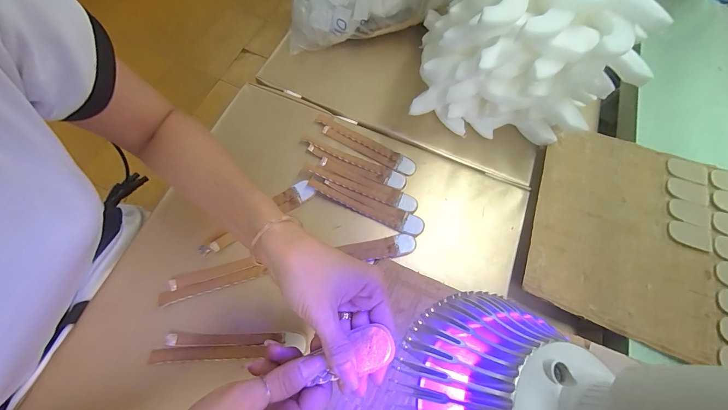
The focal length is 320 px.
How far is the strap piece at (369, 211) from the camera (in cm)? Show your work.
Edges: (308, 184), (423, 226)
Actual span ≈ 15.8 cm
Span in pixels = √((423 − 308)² + (226 − 184)²) = 122 px
Distance = focal length × actual span ÷ span in pixels = 320 × 15.8 ÷ 122 = 41.4 cm
